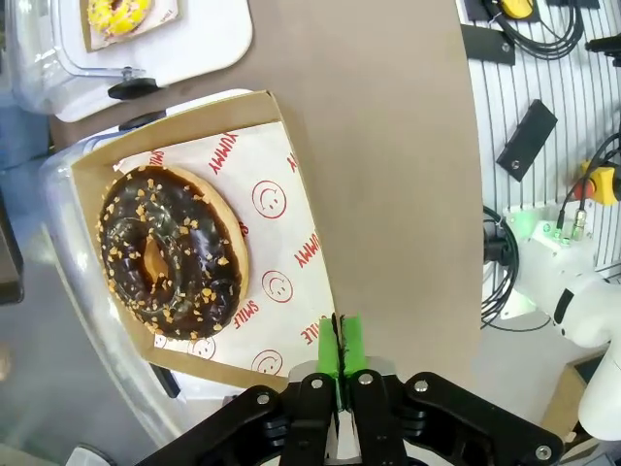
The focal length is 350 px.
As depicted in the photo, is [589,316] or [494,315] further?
[494,315]

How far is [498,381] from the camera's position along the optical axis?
1.632m

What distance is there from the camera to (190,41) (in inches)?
14.21

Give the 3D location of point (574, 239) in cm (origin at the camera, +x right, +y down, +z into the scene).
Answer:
(49.0, 0.2, 52.1)

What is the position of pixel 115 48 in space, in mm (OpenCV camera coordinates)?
(-244, -239, 350)

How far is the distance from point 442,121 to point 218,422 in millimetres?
418

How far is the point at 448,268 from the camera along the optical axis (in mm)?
474

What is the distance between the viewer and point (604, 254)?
61.6cm

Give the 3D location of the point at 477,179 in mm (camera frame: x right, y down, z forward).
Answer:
(223, -78, 428)

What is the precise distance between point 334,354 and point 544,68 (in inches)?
25.91

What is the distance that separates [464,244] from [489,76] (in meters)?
0.302

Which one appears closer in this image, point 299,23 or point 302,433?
point 302,433

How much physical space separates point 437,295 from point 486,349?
135.1 centimetres

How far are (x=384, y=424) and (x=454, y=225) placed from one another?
414 mm

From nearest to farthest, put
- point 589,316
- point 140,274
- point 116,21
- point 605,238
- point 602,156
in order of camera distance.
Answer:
point 140,274
point 116,21
point 589,316
point 602,156
point 605,238

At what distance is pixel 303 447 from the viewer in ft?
0.262

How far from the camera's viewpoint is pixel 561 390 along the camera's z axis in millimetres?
1654

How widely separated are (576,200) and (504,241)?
0.182 meters

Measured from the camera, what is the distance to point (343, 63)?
0.382 metres

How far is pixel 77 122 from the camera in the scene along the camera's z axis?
0.396 m

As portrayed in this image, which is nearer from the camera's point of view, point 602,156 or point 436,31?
point 436,31

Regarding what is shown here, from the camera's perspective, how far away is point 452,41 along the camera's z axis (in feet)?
1.198

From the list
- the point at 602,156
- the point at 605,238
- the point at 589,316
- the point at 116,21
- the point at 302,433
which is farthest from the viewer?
the point at 605,238
